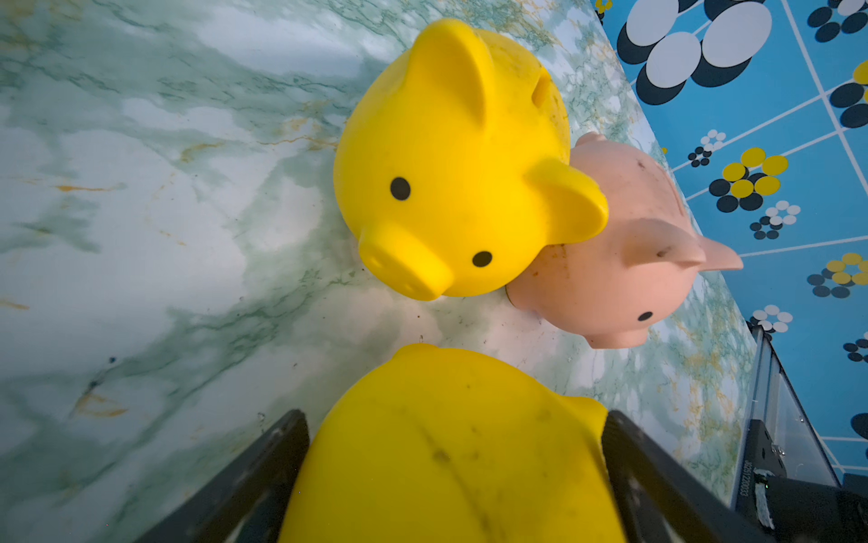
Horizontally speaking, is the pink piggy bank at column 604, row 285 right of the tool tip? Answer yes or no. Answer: Yes.
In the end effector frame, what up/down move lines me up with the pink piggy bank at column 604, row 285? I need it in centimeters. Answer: You need 0.6 centimeters up.
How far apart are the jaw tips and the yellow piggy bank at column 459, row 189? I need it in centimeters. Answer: roughly 7.2 centimeters
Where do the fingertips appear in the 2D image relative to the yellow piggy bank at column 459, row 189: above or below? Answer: The fingertips appear below the yellow piggy bank at column 459, row 189 in the 2D image.
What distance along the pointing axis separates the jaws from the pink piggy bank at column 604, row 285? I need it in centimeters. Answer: 7.0 centimeters ahead.
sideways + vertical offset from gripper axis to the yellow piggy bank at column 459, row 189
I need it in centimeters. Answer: Move the gripper 0.4 centimeters right and 6.0 centimeters up.
